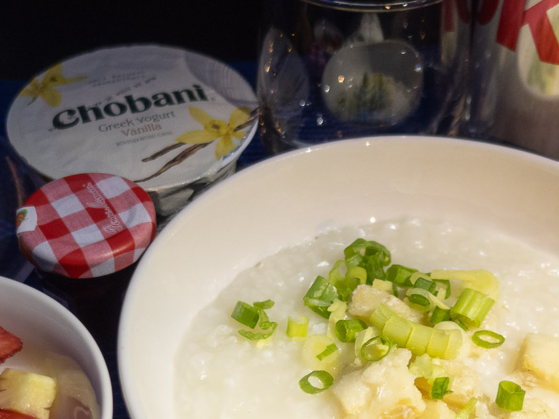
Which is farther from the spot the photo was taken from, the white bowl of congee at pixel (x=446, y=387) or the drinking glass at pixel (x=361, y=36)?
The drinking glass.
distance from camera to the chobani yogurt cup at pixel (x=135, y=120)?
About 347mm.
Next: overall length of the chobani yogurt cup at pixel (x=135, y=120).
About 88mm.
